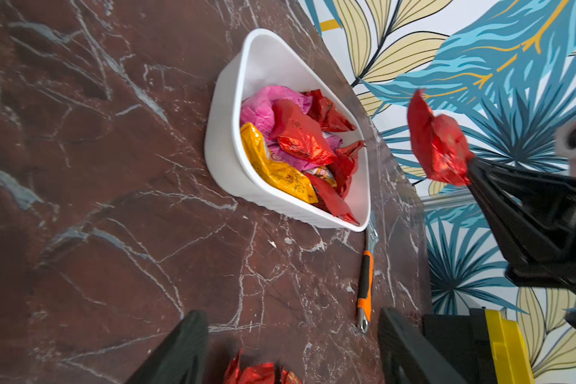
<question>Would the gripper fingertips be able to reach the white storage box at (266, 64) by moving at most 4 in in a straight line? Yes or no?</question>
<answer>no</answer>
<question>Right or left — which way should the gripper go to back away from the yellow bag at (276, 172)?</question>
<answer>right</answer>
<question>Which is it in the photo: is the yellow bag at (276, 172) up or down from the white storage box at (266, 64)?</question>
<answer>down</answer>
